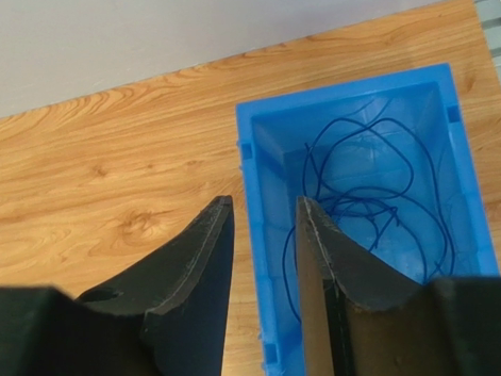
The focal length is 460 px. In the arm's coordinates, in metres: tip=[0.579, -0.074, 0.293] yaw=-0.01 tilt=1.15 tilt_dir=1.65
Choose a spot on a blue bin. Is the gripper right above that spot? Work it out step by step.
Blue bin: at (403, 102)
Spot straight below the gripper: (330, 250)
Error right in the image ≈ 0.065 m
Error up in the image ≈ 0.101 m
Image right, in the arm's axes = (cos(yaw), sin(yaw)) = (cos(-0.01), sin(-0.01)) = (1.000, -0.010)
Image up, in the arm's axes = (-sin(yaw), cos(yaw)) = (0.010, 1.000)
Move = error right × image right + error up × image up = 0.065 × (1.000, -0.010) + 0.101 × (0.010, 1.000) = (0.066, 0.100) m
Target = tip + move = (0.579, -0.074) + (0.066, 0.100) = (0.645, 0.026) m
Length of the move = √(0.066² + 0.100²) = 0.120 m
Lined up (within 0.02 m)? 0.120 ≥ 0.02, so no
